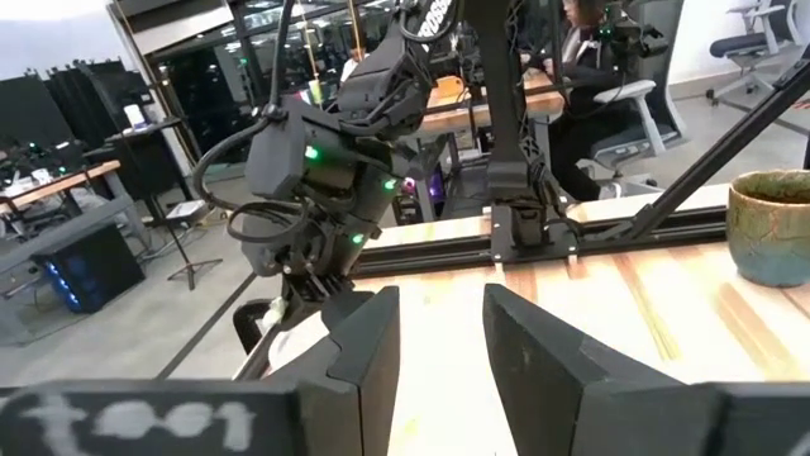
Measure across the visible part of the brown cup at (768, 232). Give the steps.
Actual size ≈ 13.4 cm
Edges: (768, 171), (768, 285)
Apparent size = 285 - 171 = 114 px
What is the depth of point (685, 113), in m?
3.630
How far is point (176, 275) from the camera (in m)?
3.041
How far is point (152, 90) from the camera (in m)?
3.882
